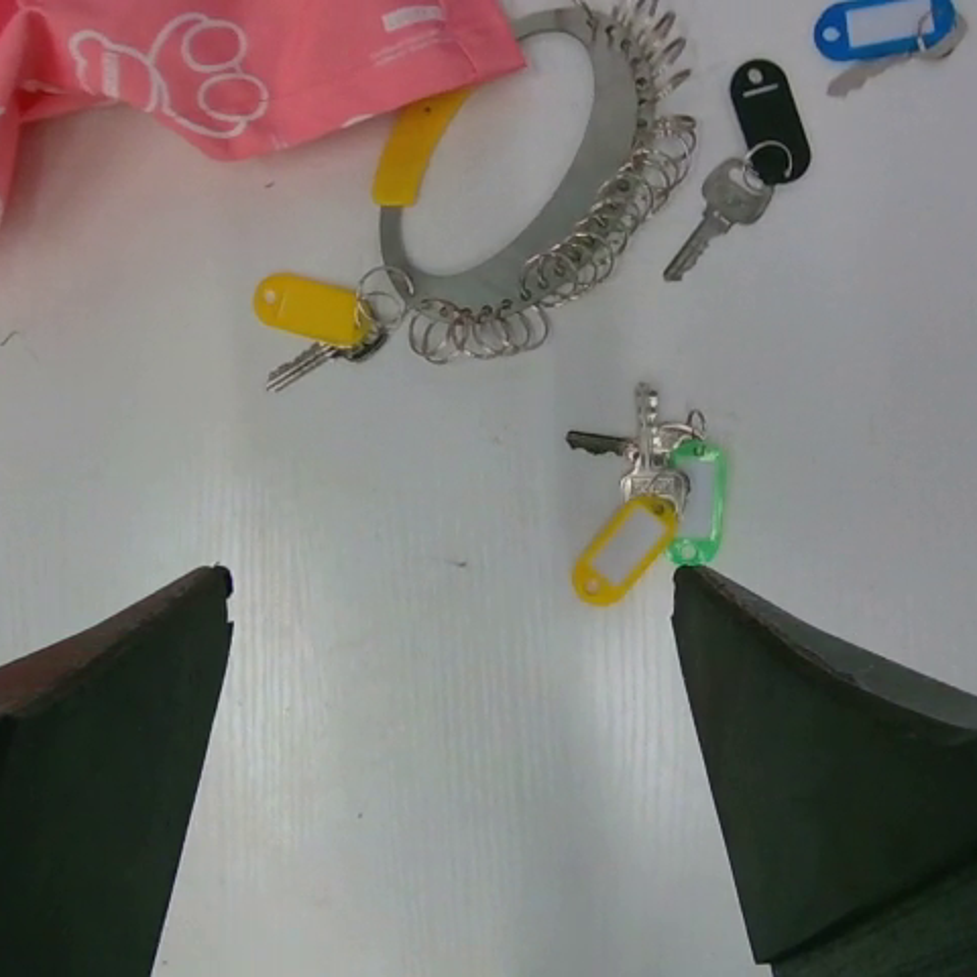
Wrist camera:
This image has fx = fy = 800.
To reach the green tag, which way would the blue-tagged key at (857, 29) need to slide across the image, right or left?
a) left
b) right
a
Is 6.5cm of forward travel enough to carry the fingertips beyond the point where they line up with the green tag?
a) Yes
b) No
b
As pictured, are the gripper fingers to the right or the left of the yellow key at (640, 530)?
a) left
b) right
a
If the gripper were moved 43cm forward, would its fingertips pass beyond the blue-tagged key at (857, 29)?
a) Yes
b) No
a
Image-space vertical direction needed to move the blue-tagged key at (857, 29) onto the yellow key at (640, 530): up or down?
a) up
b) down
b
